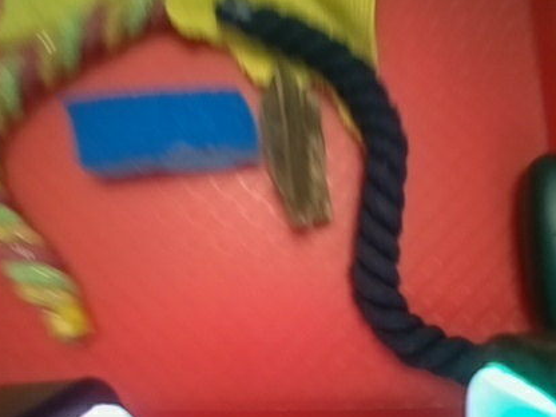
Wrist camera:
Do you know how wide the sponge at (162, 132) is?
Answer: 3.0 centimetres
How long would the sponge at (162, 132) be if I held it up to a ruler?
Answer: 6.8 centimetres
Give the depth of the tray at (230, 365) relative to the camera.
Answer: 17.0 centimetres
